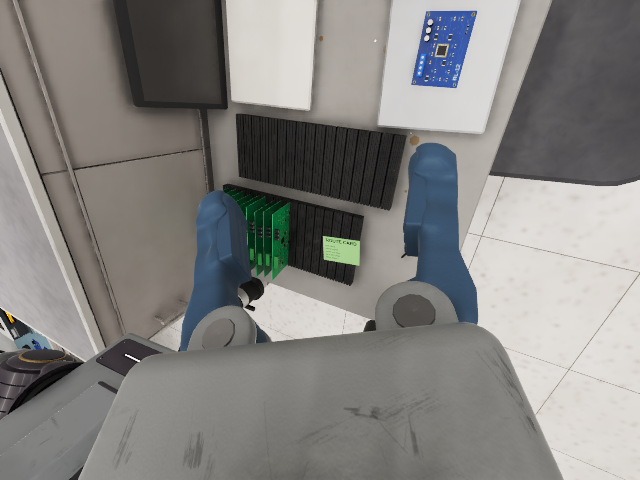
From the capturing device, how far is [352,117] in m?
0.608

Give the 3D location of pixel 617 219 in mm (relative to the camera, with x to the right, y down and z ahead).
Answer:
(1136, -78, 1066)

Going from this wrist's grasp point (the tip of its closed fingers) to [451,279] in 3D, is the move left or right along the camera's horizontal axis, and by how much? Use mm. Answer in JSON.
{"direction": "right", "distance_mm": 32}

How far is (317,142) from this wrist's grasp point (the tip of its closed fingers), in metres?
0.556

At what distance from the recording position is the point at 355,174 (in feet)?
2.072

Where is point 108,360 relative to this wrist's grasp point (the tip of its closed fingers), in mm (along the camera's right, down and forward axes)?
(-337, 214, 324)

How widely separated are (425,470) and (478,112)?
59.7cm

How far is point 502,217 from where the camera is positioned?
1.223 m

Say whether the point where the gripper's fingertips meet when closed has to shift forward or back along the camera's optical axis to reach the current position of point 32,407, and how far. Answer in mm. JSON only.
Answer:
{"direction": "forward", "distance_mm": 256}

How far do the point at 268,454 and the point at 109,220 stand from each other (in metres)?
0.728

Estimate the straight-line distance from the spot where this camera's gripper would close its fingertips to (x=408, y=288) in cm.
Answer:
6.6

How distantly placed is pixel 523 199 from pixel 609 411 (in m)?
1.169

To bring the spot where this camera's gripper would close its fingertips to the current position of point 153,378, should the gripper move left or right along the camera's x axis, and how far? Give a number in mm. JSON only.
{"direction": "left", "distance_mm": 32}

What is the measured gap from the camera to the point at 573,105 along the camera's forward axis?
62.2 centimetres

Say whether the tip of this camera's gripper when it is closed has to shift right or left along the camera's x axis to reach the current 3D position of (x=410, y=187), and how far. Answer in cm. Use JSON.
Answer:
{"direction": "right", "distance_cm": 3.1}

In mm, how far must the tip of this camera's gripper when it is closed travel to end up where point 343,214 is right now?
576

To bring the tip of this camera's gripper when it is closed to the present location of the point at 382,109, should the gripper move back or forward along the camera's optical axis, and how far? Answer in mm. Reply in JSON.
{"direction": "forward", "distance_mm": 442}

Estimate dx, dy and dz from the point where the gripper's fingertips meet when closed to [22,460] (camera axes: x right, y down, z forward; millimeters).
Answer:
(-295, 241, 155)

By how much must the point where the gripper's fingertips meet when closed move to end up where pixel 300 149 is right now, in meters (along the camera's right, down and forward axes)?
(-0.046, -0.192, 0.541)

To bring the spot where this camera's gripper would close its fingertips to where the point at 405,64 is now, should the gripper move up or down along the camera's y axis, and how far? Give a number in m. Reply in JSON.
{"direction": "up", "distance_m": 0.303}
